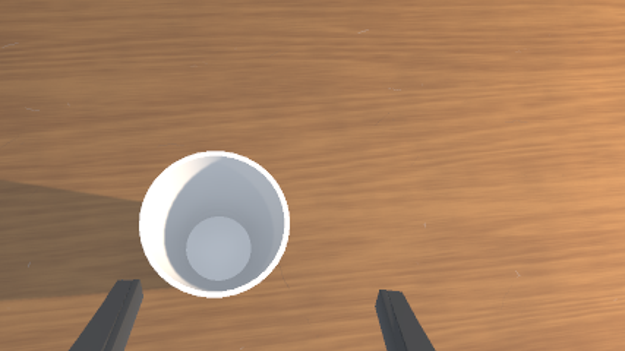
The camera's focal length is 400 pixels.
[request] After going 20 centimetres forward, am I still short of the cup? Yes or no?
[reply] No
[request] I need the approach-axis distance from the fingertips to the surface at <13, 5>.
[reply] Roughly 31.1 centimetres.
[request] Is the surface at <202, 48> on the gripper's line, within 4 centimetres? Yes or no?
[reply] No
[request] Looking at the image, is the cup situated on the gripper's left or right?
[reply] That's left.
[request] Estimate how much forward motion is left before the fingertips come level with the surface at <202, 48>.
[reply] Looks like 30.0 centimetres.
[request] Which way is the surface at <13, 5> from the fingertips, left or right, and how far?
[reply] It comes to 23.7 centimetres to the left.
